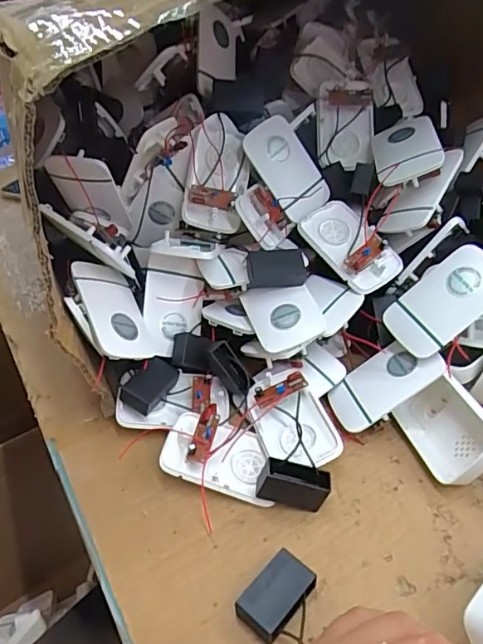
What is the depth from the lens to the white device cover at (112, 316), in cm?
43.5
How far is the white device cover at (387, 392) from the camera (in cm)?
43.1
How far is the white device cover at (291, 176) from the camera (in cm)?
50.0
